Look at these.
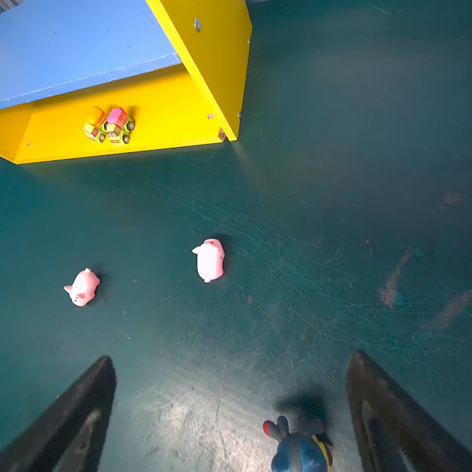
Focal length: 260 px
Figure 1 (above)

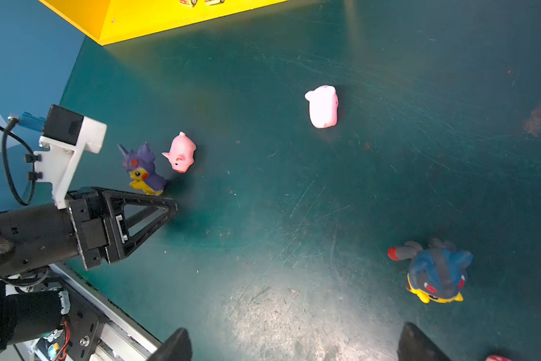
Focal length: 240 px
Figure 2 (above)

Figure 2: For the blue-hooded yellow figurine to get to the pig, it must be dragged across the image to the left.
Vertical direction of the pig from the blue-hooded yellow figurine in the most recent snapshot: up
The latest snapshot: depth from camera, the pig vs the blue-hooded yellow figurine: farther
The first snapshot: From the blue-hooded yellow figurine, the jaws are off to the left as seen in the photo.
